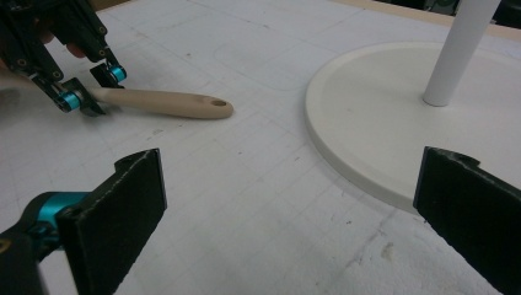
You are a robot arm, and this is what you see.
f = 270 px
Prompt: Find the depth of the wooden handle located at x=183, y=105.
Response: ~23.2 cm

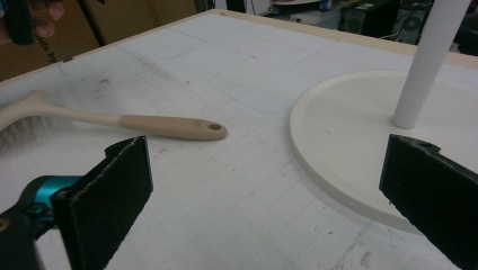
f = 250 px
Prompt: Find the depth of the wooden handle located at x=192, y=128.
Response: ~24.9 cm

